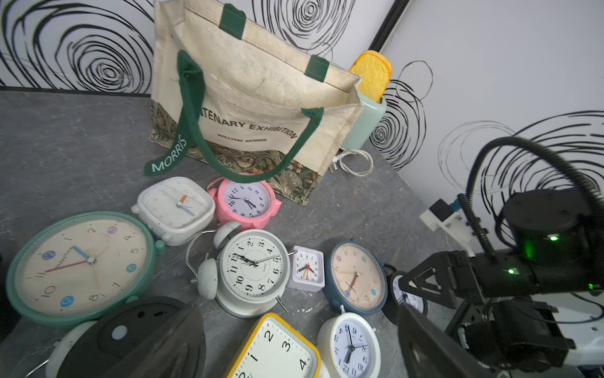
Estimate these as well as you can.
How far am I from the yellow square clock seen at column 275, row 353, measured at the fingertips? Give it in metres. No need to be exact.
0.23 m
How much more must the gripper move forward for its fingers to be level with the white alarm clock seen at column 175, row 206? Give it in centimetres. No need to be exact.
22 cm
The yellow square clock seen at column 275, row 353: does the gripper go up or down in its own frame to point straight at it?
Down
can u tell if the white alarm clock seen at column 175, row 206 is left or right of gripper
Left
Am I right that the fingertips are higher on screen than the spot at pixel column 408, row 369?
Yes
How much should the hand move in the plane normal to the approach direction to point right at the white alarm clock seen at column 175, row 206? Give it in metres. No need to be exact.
Left: 0.19 m; down: 0.08 m
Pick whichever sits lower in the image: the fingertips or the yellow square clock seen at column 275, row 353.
The yellow square clock seen at column 275, row 353
